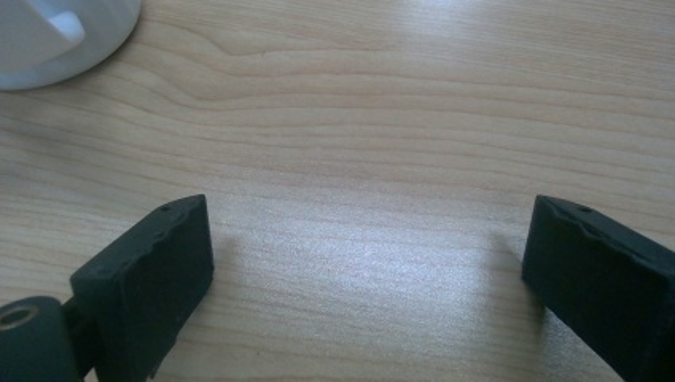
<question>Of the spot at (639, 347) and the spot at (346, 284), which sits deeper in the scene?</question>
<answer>That's the spot at (346, 284).</answer>
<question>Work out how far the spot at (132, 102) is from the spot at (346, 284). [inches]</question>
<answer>Estimated: 4.1 in.</answer>
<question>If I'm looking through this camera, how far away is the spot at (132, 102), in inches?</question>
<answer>The spot at (132, 102) sits about 5.1 in away.</answer>
